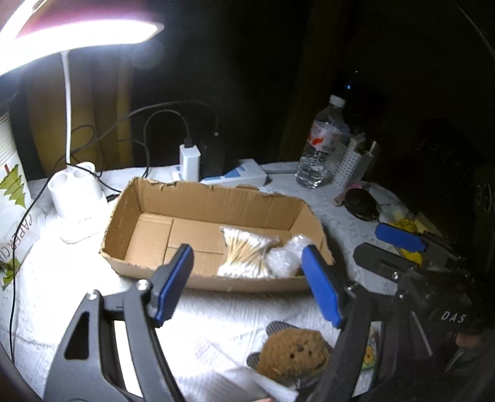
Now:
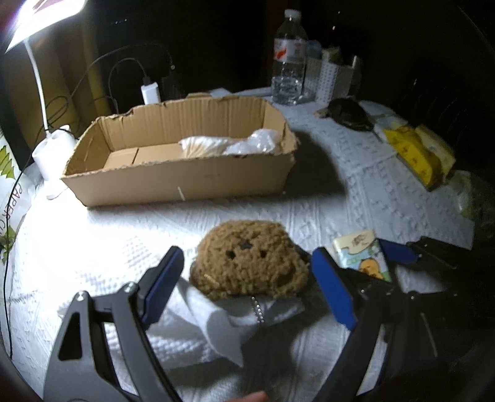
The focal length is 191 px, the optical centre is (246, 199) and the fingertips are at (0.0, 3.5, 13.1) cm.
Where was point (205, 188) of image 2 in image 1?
[251, 288]
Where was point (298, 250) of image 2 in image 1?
[327, 347]
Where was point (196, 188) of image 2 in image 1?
[243, 287]
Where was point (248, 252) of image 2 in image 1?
[302, 353]
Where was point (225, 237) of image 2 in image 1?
[288, 345]
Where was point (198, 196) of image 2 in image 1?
[241, 290]
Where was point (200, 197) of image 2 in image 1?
[243, 291]
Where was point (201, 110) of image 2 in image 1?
[246, 201]
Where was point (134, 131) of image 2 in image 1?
[172, 201]
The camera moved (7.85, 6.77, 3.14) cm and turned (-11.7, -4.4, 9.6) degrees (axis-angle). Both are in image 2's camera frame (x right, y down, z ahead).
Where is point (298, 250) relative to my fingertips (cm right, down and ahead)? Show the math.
Same point in image 1: (327, 347)
Lens distortion: too large to triangulate
Estimated depth ≈ 15.2 cm
Right of the camera ≈ 4.4 cm
Down from the camera ≈ 4.3 cm
Offset = (right, down, depth) − fingertips = (4.4, 4.3, 15.2) − (0.0, 3.5, 13.1) = (4.4, 0.8, 2.1) cm
Would closing now pinch that exact spot? no
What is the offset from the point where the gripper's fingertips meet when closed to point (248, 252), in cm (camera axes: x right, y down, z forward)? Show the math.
Same point in image 1: (302, 353)
Lens distortion: too large to triangulate
Estimated depth ≈ 10.9 cm
Right of the camera = (x − centre x) × depth ÷ focal length = (248 − 246) × 10.9 ÷ 191 = 0.1 cm
Down from the camera = (y − centre y) × depth ÷ focal length = (252 − 199) × 10.9 ÷ 191 = 3.0 cm
Offset = (right, down, depth) − fingertips = (0.1, 3.0, 10.9) − (0.0, 3.5, 13.1) = (0.1, -0.5, -2.2) cm
Would closing now pinch that exact spot? yes
